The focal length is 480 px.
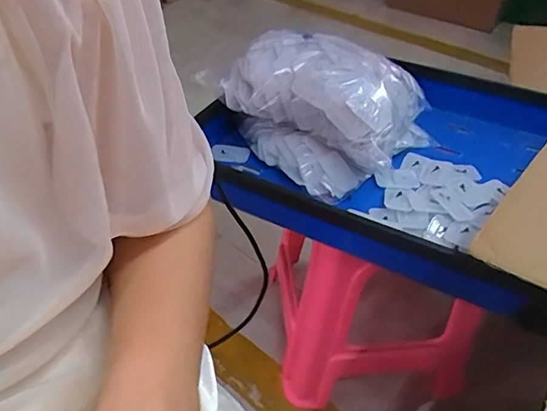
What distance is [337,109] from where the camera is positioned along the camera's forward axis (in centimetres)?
70.6

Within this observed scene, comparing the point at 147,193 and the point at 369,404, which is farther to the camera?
the point at 369,404

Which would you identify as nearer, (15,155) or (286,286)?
(15,155)

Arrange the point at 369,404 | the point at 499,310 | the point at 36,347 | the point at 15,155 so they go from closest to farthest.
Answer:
the point at 15,155
the point at 36,347
the point at 499,310
the point at 369,404

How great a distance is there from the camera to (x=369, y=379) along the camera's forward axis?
1.058m

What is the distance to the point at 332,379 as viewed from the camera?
36.60 inches

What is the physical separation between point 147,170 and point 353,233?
0.419 metres

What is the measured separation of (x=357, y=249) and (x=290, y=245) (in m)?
0.505

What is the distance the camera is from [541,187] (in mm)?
442

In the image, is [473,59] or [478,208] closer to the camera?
[478,208]

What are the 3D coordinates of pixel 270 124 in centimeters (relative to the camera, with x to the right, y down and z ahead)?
(-0.6, -13.4, 80.1)

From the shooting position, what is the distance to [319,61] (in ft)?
2.459

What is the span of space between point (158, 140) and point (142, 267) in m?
0.088

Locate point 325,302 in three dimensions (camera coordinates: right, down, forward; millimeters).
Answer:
(91, 171, 848)

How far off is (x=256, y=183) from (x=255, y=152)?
0.501 feet

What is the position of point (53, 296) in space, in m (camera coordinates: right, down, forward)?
(-0.107, 0.044, 0.229)

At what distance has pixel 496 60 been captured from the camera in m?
2.109

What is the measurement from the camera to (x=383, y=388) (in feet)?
3.427

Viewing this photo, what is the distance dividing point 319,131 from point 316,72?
9.2cm

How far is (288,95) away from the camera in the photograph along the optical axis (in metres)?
0.734

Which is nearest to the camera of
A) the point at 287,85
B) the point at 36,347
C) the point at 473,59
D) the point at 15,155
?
the point at 15,155

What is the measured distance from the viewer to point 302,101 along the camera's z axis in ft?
2.372

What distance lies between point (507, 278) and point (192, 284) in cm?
38.0
